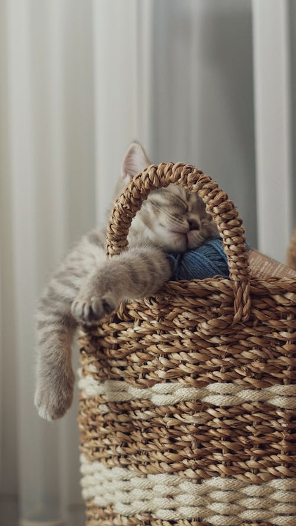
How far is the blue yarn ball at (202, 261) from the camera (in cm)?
136.3
